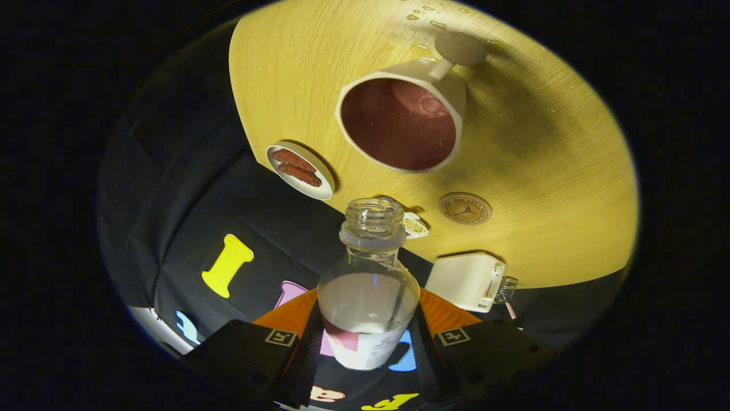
Along the camera's viewing axis, the cup at (402,123) is 16 cm out.
Along the camera's viewing axis, point (241,312) is 52 cm out.
Along the camera's viewing axis, point (451,314) is 8 cm out.
